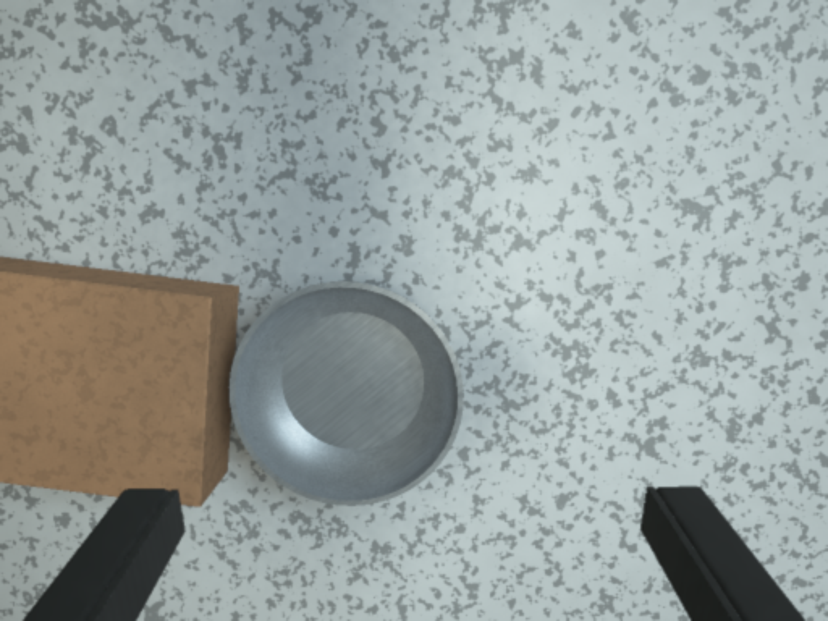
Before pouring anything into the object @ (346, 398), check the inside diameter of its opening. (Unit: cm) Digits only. 9
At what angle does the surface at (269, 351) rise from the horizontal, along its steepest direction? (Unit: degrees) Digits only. 43
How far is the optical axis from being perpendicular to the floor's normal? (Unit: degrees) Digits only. 79
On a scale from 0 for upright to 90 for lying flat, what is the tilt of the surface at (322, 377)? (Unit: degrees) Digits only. 90
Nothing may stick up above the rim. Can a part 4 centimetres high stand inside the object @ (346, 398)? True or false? False
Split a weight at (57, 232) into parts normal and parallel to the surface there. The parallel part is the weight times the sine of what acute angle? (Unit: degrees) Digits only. 0
